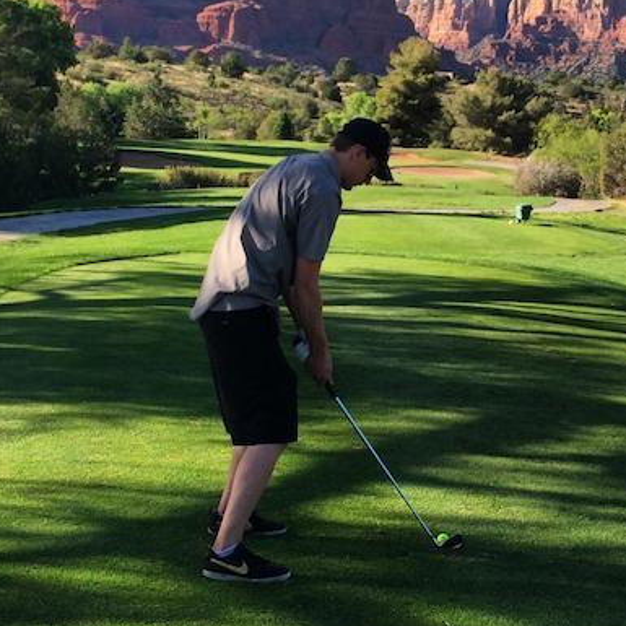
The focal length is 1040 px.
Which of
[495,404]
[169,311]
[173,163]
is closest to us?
[495,404]

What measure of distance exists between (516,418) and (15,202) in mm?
32482

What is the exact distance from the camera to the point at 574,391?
8.28m

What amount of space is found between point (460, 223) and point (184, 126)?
54605 millimetres

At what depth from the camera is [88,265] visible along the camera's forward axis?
15.5 m

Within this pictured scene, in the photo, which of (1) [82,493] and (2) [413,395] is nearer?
(1) [82,493]

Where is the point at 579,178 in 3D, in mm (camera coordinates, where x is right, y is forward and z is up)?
(11365, 43883, 5747)

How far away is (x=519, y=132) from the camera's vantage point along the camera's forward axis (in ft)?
230

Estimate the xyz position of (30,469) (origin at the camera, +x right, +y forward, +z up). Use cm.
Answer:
(-159, 599, -87)

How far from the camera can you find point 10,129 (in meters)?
38.8

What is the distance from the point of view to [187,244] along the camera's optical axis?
18.5 meters

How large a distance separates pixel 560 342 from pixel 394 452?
14.9 ft

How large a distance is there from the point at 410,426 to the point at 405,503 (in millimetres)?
1518

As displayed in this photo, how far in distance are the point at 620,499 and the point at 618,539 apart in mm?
587

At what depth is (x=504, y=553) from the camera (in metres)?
5.02

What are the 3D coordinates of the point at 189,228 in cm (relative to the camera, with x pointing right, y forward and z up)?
(-266, 2247, 183)

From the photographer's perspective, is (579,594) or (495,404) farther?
(495,404)

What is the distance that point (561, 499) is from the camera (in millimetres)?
5799

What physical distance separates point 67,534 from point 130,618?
964mm

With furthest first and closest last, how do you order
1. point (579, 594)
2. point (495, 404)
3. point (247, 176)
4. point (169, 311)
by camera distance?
point (247, 176)
point (169, 311)
point (495, 404)
point (579, 594)

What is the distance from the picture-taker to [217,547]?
15.1ft

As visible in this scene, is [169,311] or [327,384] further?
[169,311]

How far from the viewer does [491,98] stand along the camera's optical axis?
228ft
